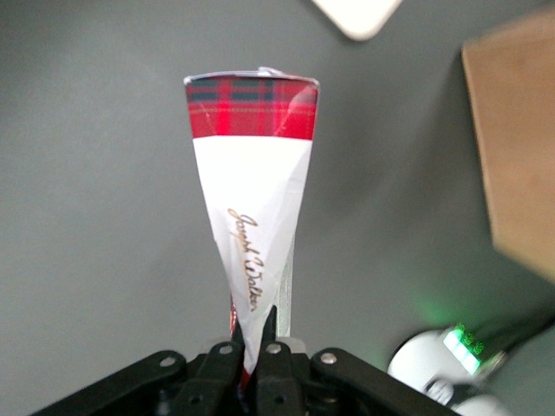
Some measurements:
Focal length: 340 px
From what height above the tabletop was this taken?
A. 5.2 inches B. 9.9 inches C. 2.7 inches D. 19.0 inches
D
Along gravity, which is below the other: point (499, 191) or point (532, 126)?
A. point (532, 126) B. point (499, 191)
B
